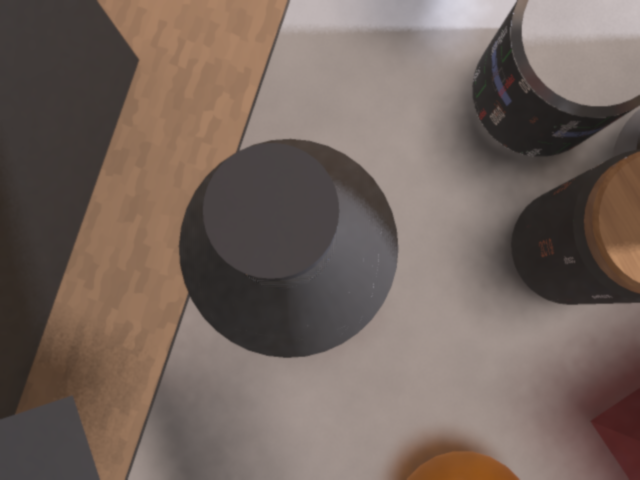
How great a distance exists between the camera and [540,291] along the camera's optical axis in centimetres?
47.9

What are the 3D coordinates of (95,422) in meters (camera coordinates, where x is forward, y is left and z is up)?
(1.254, 0.309, -0.251)

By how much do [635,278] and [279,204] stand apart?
0.202 meters

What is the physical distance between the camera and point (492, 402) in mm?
495

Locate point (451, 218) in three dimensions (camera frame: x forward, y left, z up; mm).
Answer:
(503, -73, 12)

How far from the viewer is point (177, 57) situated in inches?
50.96

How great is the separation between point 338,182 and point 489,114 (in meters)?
0.216

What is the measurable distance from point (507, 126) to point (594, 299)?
104mm

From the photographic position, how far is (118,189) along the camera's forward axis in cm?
127.9

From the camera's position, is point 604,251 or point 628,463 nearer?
point 604,251

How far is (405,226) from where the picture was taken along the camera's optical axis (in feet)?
1.648

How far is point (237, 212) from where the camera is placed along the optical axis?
200 millimetres

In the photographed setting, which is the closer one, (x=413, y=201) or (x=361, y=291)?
(x=361, y=291)

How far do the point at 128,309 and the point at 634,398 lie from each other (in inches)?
35.23

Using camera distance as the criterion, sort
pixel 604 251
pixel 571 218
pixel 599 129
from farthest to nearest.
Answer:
pixel 599 129 > pixel 571 218 > pixel 604 251

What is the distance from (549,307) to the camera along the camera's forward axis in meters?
0.499

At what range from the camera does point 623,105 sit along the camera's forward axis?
397 mm
